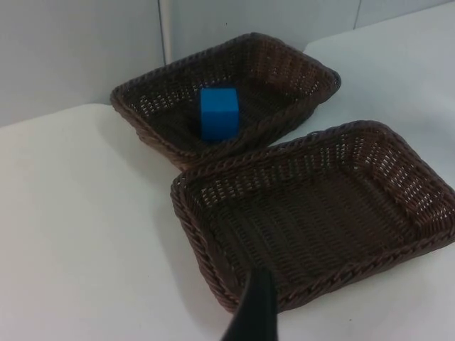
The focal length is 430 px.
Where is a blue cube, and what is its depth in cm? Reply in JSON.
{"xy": [218, 102], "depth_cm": 57.7}
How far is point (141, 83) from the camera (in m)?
0.606
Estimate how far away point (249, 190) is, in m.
0.535
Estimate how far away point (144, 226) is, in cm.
52.2
